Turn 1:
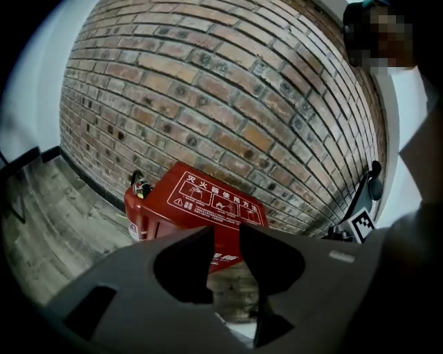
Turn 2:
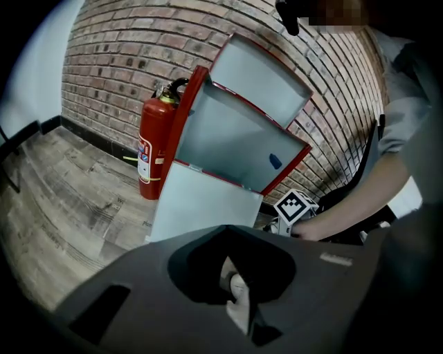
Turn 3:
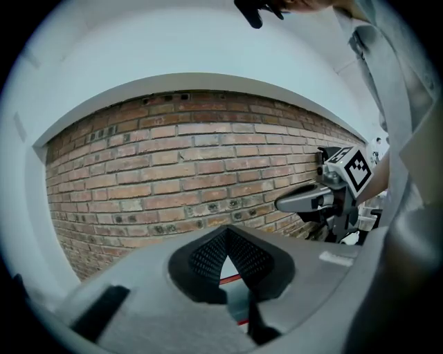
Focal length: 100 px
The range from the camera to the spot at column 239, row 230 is 3.8 in.
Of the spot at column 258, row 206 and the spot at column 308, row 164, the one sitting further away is the spot at column 308, row 164.
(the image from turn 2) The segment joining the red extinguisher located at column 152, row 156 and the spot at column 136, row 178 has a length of 11.9 in.
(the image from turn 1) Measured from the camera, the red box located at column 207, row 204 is 10.2 in away.
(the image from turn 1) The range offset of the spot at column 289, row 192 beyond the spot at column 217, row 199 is 5.2 in.
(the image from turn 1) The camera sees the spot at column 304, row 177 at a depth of 15.1 in.
